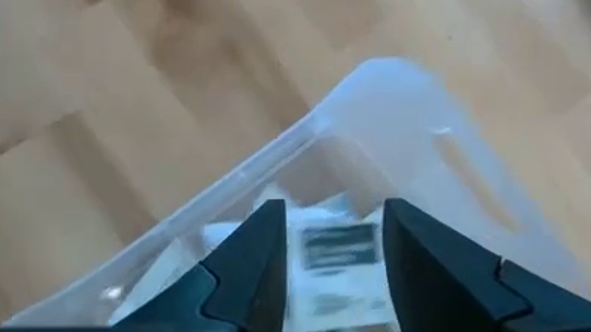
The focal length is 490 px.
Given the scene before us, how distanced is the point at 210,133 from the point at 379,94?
0.097 m

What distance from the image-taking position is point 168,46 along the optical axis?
26.2 cm

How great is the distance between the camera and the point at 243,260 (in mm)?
76

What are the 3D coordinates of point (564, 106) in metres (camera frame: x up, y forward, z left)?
(0.037, 0.302, -0.167)

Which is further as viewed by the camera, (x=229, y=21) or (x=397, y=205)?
(x=229, y=21)

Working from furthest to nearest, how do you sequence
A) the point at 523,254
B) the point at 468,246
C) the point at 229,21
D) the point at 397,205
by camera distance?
the point at 229,21 → the point at 523,254 → the point at 397,205 → the point at 468,246

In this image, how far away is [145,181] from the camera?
0.250m

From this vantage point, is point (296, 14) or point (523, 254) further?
point (296, 14)

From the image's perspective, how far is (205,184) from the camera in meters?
0.255

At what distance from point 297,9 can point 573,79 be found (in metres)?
0.180

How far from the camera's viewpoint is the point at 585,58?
0.310 metres

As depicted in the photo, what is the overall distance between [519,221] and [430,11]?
0.147 m

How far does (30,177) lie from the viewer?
9.45 inches

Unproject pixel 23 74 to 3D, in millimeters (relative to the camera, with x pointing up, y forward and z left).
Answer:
(46, 246, 138)

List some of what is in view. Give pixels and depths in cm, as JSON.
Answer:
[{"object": "white packet", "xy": [333, 249], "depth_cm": 23.4}]

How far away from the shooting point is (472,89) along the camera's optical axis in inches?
11.50

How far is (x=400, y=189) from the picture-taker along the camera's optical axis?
0.895ft

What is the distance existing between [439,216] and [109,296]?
0.559ft
